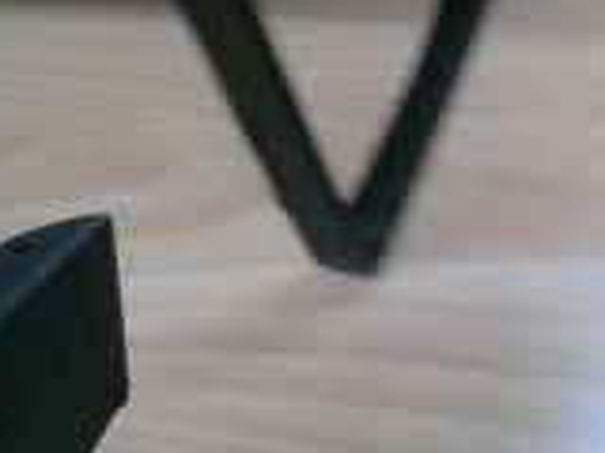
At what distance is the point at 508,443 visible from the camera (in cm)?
15.1

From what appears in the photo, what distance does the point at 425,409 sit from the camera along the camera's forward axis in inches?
6.33

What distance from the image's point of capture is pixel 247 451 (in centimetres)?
16.8

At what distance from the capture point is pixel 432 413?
0.160 m

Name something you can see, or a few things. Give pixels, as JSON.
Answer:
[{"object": "black V-shaped shelf leg", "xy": [255, 81]}]

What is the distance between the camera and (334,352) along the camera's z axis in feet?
0.577

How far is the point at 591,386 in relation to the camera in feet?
0.501

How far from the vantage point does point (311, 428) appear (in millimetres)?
166
